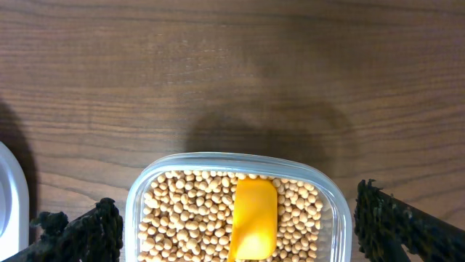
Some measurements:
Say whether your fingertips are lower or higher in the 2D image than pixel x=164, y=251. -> higher
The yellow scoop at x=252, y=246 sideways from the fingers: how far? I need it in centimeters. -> right: 1.5 centimeters
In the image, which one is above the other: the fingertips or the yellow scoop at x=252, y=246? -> the fingertips
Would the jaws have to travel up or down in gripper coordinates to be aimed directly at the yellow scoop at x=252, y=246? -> down
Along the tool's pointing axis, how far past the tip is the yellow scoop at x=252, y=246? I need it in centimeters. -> 4.2 centimeters
